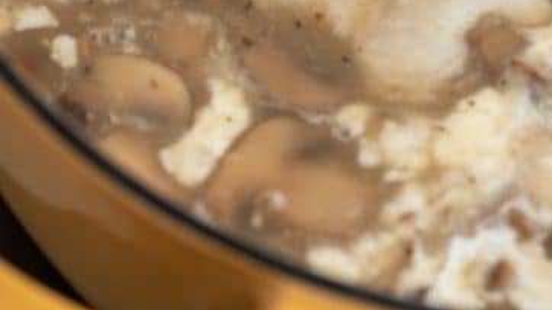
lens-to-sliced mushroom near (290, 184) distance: 62.9 cm.
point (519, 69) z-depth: 65.3 cm.
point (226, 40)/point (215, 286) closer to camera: Point (215, 286).
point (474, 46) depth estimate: 66.0 cm.
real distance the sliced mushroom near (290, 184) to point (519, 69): 5.4 cm.
